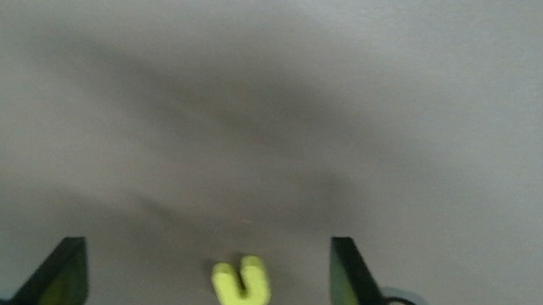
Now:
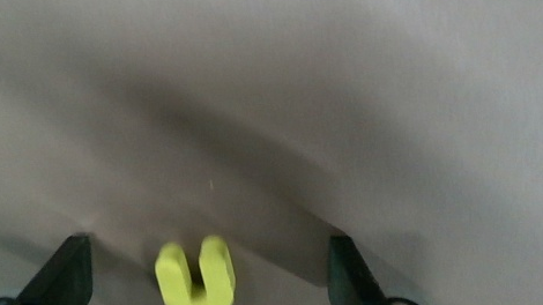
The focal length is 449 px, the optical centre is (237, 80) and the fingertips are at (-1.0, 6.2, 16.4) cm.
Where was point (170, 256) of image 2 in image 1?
[222, 272]
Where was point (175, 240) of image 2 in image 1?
[222, 259]
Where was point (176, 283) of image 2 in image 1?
[228, 288]
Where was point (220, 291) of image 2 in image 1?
[259, 289]
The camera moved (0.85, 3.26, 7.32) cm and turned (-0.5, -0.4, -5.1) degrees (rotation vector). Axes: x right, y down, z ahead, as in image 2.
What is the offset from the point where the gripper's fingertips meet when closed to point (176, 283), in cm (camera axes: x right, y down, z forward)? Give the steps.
Match in image 1: (228, 288)
Lens distortion: small
Without the rotation = (228, 288) rotated by (0.5, 0.4, 5.1) degrees = (213, 282)
Parallax in x = 213 - 176 = 37 px
Pixels from centre = 213 - 237 = -24 px
Depth = (focal length · move right - pixels from centre · move ahead) / parallax = (449 · 0.85 - (-24) · 7.32) / 37 = (381.65 - (-175.68)) / 37 = 557.33 / 37 = 15.1 cm
Right of the camera = (x - centre x) · depth / focal length = (176 - 237) · 15.1 / 449 = -2.1 cm
Down from the camera = (y - centre y) · depth / focal length = (283 - 80) · 15.1 / 449 = 6.8 cm
From the fingertips = (right, down, depth) - fingertips = (-2.1, 6.8, 15.1) - (-1.0, 6.2, 16.4) = (-1.1, 0.6, -1.3) cm
Is that point where the fingertips would close? yes
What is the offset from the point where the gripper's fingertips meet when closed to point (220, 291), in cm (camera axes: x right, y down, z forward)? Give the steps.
Match in image 1: (259, 289)
Lens distortion: small
Without the rotation = (259, 289) rotated by (0.5, 0.4, 5.1) degrees = (244, 286)
Parallax in x = 244 - 220 = 24 px
Pixels from centre = 244 - 237 = 7 px
Depth = (focal length · move right - pixels from centre · move ahead) / parallax = (449 · 0.85 - 7 · 7.32) / 24 = (381.65 - 51.24) / 24 = 330.41 / 24 = 13.8 cm
Right of the camera = (x - centre x) · depth / focal length = (220 - 237) · 13.8 / 449 = -0.5 cm
Down from the camera = (y - centre y) · depth / focal length = (291 - 80) · 13.8 / 449 = 6.5 cm
From the fingertips = (right, down, depth) - fingertips = (-0.5, 6.5, 13.8) - (-1.0, 6.2, 16.4) = (0.5, 0.3, -2.6) cm
Is that point where the fingertips would close? maybe
